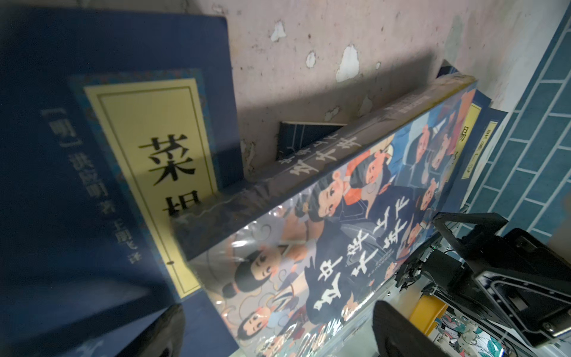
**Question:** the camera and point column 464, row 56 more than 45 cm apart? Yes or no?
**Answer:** No

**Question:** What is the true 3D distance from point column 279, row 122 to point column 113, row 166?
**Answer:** 7.6 cm

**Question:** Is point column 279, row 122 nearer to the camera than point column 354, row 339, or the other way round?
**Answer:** Point column 279, row 122

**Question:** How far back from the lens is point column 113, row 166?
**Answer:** 6.5 cm

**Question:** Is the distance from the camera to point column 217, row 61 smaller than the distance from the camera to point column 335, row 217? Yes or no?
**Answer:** Yes

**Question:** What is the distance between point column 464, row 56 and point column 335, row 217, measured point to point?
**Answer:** 23.8 cm

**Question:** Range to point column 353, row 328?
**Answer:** 35.5 cm

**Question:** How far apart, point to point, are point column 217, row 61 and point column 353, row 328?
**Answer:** 41.8 cm

